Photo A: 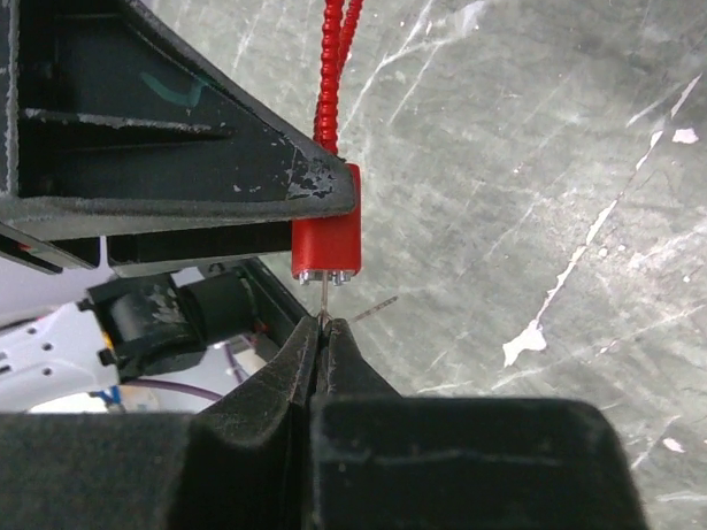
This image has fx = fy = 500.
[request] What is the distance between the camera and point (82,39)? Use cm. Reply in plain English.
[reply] Point (82,39) appears at a camera distance of 12.8 cm.
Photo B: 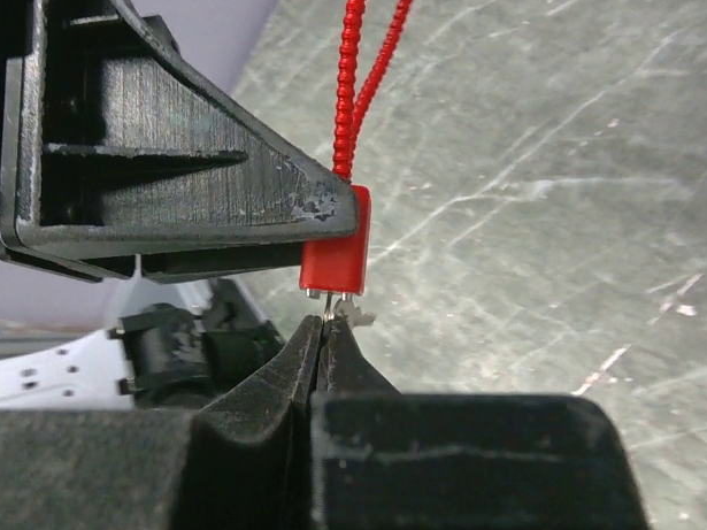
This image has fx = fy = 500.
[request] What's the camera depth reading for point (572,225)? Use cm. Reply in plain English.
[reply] Point (572,225) is at a depth of 34.4 cm.
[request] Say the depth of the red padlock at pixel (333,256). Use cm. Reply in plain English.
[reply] As far as I can tell, the red padlock at pixel (333,256) is 14.0 cm from the camera.
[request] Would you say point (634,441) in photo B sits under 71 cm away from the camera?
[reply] yes
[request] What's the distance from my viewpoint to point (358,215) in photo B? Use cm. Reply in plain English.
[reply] The z-distance from the camera to point (358,215) in photo B is 13.6 cm.
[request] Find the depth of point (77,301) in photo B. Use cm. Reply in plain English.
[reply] Point (77,301) in photo B has a depth from the camera of 72.0 cm.
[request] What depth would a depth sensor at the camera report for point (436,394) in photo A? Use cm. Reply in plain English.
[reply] Looking through the camera, point (436,394) in photo A is about 34.5 cm away.
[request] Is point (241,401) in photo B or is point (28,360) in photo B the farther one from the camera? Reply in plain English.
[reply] Between point (241,401) in photo B and point (28,360) in photo B, the greater distance from the camera belongs to point (28,360) in photo B.
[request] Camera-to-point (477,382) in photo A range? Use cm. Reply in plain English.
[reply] Point (477,382) in photo A appears at a camera distance of 31.6 cm.
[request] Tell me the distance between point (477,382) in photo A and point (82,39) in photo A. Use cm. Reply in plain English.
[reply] Point (82,39) in photo A lies at a distance from point (477,382) in photo A of about 27.4 cm.
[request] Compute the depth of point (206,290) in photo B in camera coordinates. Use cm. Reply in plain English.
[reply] Along the camera's viewing axis, point (206,290) in photo B is 58.9 cm out.
